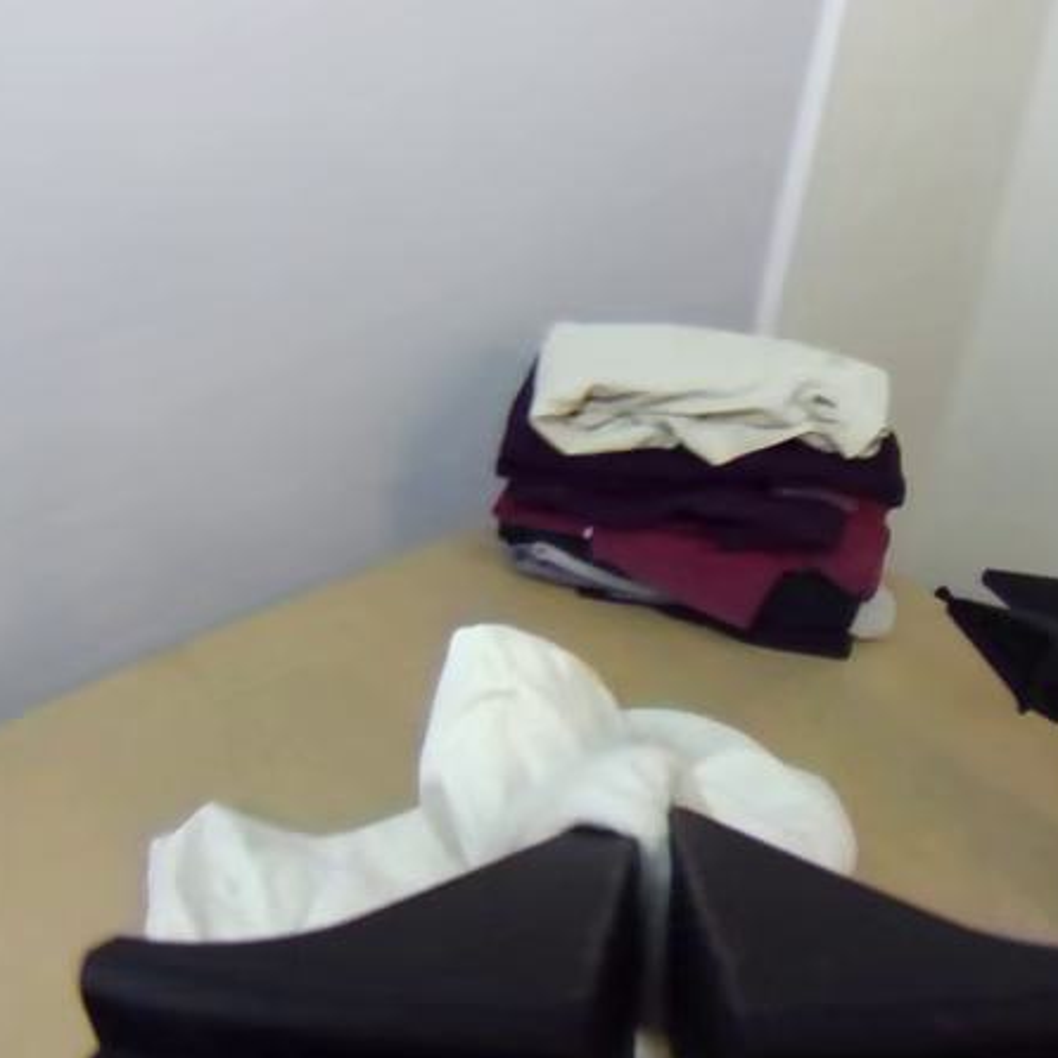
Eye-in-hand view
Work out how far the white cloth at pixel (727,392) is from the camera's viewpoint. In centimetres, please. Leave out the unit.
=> 61.2
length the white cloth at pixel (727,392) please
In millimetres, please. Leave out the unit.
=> 292
